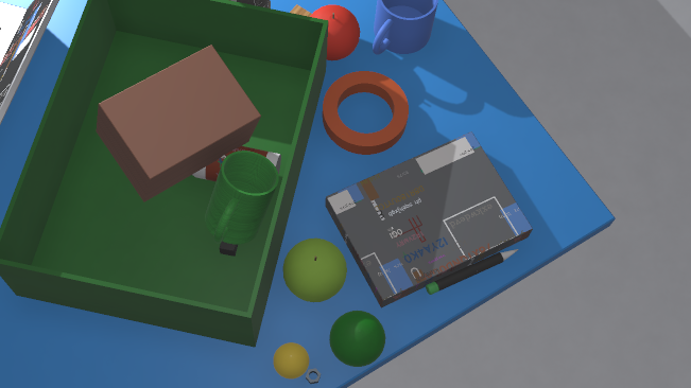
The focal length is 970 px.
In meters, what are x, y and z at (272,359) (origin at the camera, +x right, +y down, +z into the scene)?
(-0.088, 0.200, 1.160)

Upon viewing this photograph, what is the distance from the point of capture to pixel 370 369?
3.830 feet

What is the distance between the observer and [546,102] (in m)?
2.363

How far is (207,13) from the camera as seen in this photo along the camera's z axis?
1.254 m

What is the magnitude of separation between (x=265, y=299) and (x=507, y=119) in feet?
1.366

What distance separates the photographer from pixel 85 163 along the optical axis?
4.111ft

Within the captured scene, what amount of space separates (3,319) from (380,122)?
0.541 metres

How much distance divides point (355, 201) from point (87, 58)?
390 millimetres

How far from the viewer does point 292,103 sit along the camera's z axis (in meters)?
1.304

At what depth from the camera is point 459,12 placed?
2462 mm

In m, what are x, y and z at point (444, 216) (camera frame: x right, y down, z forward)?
(0.124, 0.029, 1.216)

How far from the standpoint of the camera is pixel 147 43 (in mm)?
1333

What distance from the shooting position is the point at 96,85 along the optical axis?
1300 mm

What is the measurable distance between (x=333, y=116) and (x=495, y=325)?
3.260 feet

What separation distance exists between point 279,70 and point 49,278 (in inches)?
17.06

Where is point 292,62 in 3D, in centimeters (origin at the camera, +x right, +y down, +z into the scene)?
(-7.2, -17.9, 131.7)

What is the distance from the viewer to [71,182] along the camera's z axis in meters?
1.241
